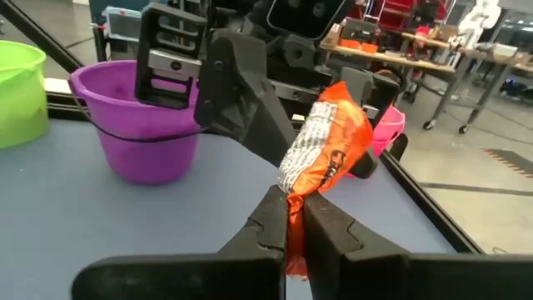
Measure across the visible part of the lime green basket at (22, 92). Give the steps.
Real size ≈ 15.0 cm
Edges: (24, 44), (24, 142)
Size in pixels = 142 - 44 = 98 px
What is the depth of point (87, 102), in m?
0.282
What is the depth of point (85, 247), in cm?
27.2
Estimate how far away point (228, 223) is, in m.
0.335
